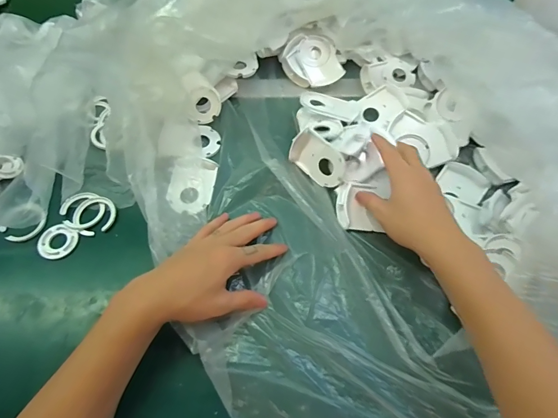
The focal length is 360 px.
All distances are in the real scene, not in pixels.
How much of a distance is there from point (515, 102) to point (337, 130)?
202 mm

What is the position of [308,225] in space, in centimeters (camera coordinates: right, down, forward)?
(3.5, 1.9, 44.2)

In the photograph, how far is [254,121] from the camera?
517 mm

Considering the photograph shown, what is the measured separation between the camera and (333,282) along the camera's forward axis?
417mm

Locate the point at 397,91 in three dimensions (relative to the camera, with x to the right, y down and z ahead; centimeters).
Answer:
(17.5, -17.4, 53.4)

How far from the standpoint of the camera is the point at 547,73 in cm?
41.2

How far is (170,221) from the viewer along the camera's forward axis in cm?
42.3

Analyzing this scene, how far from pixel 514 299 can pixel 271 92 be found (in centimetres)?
41.6

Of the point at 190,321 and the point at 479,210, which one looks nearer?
the point at 190,321

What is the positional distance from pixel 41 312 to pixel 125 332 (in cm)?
14.9

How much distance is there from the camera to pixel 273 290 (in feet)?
1.324

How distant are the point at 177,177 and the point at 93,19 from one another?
29.0cm

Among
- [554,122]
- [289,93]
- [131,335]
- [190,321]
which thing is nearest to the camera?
[131,335]

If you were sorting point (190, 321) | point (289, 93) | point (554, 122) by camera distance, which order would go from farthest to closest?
point (289, 93)
point (554, 122)
point (190, 321)

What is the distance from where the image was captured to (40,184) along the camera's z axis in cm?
43.4

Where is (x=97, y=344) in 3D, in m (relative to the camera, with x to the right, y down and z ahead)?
(-0.152, 0.113, 0.300)

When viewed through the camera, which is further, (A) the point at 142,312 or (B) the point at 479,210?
(B) the point at 479,210

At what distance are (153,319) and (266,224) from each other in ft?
0.554

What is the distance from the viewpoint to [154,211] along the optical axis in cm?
41.2

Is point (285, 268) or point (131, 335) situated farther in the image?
point (285, 268)

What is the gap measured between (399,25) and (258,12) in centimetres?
23.5

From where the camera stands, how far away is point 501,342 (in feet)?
0.982

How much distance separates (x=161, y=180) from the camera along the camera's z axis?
456mm
